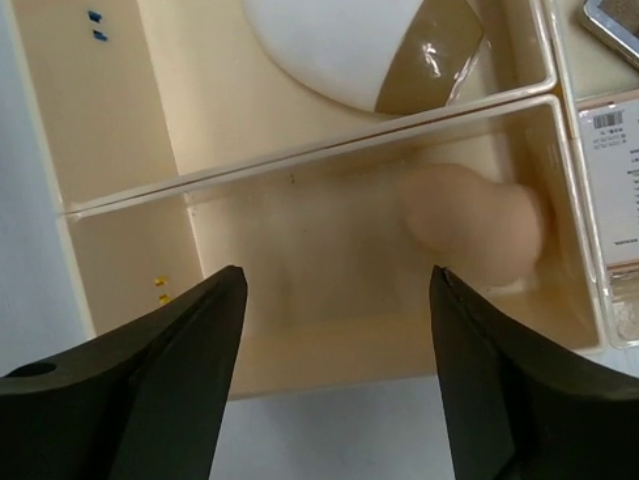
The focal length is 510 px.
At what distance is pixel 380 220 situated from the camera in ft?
0.726

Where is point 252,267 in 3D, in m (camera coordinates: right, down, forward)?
(-0.031, 0.013, 0.243)

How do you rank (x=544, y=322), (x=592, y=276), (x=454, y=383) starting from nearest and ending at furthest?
(x=454, y=383) < (x=592, y=276) < (x=544, y=322)

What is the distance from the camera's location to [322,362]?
18.7 cm

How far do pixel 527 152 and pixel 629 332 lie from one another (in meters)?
0.084

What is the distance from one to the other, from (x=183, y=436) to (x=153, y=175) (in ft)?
0.494

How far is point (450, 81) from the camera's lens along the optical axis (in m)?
0.184

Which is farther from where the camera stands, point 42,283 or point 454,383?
point 42,283

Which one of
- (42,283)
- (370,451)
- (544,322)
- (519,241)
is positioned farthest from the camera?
(42,283)

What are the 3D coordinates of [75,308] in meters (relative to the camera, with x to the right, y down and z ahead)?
(-0.128, 0.035, 0.279)

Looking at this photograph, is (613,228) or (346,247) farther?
(346,247)

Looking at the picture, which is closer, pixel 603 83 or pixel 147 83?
pixel 603 83

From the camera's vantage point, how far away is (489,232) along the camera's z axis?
0.609 feet

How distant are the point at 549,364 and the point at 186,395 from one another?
0.067 m

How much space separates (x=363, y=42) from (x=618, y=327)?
12.9 centimetres

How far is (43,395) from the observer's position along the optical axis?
59 mm

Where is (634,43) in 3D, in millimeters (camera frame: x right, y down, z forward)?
(114, -71, 173)

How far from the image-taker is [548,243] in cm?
19.3

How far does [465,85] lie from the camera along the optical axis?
7.98 inches

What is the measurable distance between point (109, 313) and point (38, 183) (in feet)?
0.399

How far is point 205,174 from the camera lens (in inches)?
6.62

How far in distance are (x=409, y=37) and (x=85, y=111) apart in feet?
0.408

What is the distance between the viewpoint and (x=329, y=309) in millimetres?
234
